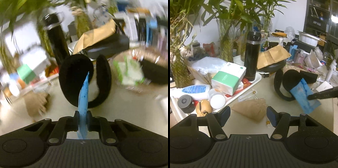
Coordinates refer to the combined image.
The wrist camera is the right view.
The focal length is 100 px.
Tell me the distance from the viewpoint to point (250, 60).
a: 0.232m
b: 0.433m
c: 0.808m
d: 0.124m
-> b
How far into the scene is the beige cloth pouch @ (250, 110), counting from the camera?
a: 0.524m
b: 0.323m
-> b
How far apart are point (231, 52) and the beige cloth pouch @ (250, 110) in real space, point to point?
a: 0.321m
b: 0.606m
-> a
In terms of distance from the camera, does the white tray @ (258, 77) exceed the packet @ (304, 95)?
a: No
b: Yes
-> b
which one closer to camera, point (196, 103) or the black flask @ (252, 56)?
a: point (196, 103)
b: the black flask @ (252, 56)
-> a
Which is further into the scene, point (246, 44) or the green-and-white tissue box @ (229, 78)?
a: the green-and-white tissue box @ (229, 78)
b: point (246, 44)
-> b
point (278, 39) or point (307, 27) nearer to camera
a: point (307, 27)
b: point (278, 39)
-> b
